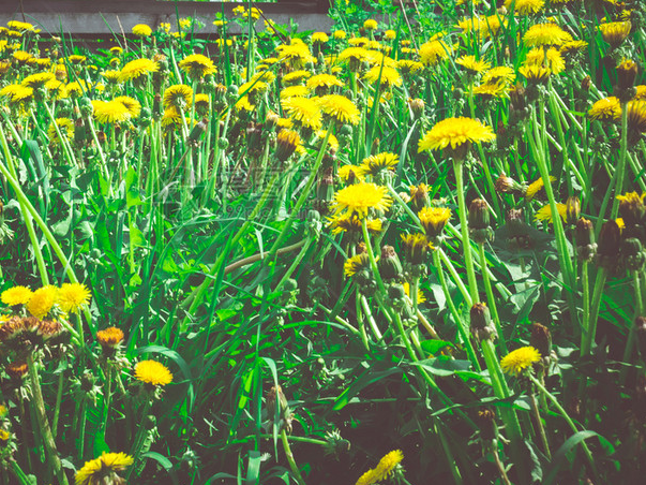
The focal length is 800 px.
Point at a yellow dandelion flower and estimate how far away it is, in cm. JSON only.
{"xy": [455, 134], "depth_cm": 48.7}
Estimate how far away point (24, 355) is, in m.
0.455
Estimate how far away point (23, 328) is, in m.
0.448
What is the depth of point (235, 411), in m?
0.535
